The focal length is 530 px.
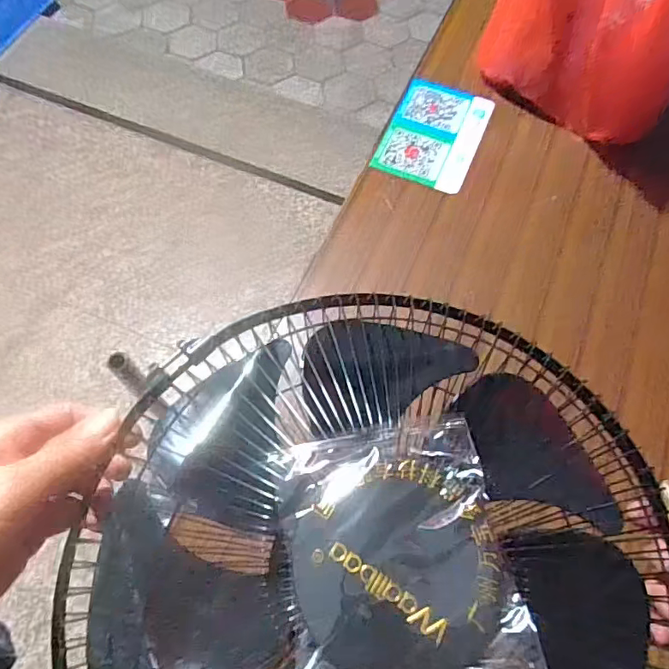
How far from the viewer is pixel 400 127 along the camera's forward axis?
0.698 meters

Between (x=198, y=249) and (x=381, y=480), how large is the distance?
1.300 meters

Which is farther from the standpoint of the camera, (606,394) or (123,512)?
(606,394)

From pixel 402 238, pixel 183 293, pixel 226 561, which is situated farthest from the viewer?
pixel 183 293

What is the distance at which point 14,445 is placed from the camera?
0.929 ft

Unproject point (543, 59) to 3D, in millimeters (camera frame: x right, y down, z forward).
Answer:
(256, -337, 649)

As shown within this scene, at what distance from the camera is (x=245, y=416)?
1.061ft

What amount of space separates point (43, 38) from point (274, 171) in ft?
2.879

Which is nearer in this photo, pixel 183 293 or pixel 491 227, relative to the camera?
pixel 491 227

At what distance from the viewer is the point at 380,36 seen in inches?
67.66

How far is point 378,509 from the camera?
0.798ft

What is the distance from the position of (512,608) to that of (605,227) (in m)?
0.535

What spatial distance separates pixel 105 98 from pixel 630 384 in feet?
5.431

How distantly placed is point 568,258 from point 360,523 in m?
0.494

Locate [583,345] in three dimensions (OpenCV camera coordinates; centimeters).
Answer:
(27.0, 1.2, 57.3)

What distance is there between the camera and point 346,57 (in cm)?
171.0

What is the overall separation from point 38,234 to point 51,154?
0.270 m

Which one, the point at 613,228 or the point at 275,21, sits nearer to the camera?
the point at 613,228

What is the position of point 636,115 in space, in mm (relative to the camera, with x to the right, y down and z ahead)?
(379, -274, 664)

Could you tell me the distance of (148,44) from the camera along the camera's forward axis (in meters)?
1.710

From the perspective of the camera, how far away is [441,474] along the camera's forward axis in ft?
0.828

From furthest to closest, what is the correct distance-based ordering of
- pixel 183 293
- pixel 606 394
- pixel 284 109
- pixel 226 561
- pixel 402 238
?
pixel 284 109, pixel 183 293, pixel 402 238, pixel 606 394, pixel 226 561

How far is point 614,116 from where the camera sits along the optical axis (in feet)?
2.153
